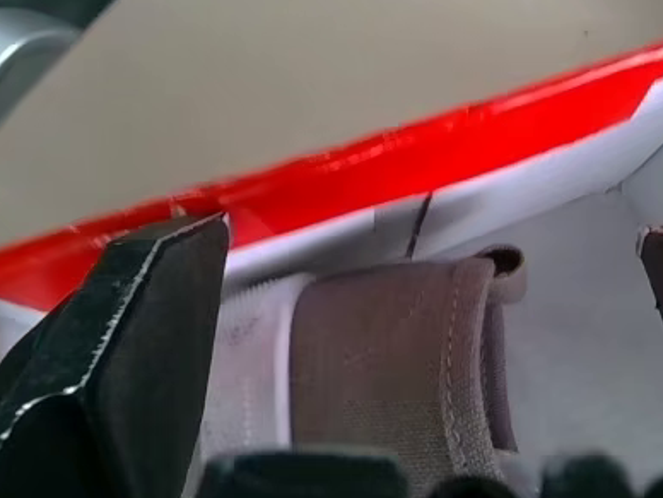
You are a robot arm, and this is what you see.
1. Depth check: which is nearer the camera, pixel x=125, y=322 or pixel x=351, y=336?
pixel x=125, y=322
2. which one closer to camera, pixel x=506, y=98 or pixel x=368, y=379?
pixel x=506, y=98
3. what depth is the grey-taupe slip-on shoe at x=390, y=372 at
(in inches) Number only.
5.3
